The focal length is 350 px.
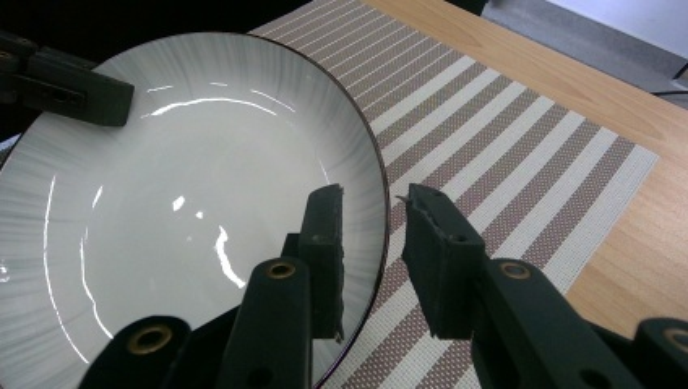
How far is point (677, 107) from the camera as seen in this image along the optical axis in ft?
0.82

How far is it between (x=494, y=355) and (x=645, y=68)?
1.65 metres

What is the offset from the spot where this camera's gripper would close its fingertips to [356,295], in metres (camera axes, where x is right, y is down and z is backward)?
(-0.004, 0.029, -0.009)

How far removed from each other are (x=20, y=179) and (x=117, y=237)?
4.9 centimetres

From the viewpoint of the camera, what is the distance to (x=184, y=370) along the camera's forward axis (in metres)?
0.05

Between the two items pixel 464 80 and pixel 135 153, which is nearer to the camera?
pixel 135 153

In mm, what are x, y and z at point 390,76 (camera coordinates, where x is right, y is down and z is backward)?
(36, -89, -269)

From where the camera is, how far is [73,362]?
131 millimetres

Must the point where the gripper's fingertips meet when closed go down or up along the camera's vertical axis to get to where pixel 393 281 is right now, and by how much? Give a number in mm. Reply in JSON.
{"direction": "down", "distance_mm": 38}

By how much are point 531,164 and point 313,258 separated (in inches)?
7.72

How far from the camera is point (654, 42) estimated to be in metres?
1.21

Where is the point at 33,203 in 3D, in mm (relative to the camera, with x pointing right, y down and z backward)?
(-146, 5, -165)

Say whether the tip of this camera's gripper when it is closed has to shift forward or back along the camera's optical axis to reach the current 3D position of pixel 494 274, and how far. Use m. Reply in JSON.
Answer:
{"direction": "back", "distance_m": 0.047}

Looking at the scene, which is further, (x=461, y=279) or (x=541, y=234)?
(x=541, y=234)

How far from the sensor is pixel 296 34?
302 millimetres

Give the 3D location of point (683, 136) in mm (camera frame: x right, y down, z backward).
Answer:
(226, -37, -233)

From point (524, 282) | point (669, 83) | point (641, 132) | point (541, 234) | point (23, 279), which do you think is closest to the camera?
point (524, 282)

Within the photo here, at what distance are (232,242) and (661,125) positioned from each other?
0.29 m

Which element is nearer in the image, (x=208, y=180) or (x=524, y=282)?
(x=524, y=282)

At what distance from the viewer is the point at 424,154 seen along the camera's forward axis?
22.5 cm

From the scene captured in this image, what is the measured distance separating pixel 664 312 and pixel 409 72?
0.690 feet

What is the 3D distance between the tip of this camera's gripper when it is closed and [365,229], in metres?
0.02

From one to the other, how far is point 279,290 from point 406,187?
0.16 m

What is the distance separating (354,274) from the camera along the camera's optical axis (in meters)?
0.13

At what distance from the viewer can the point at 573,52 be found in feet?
4.37

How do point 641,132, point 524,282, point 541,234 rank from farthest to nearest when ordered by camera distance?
point 641,132
point 541,234
point 524,282

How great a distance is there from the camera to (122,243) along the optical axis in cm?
17.1
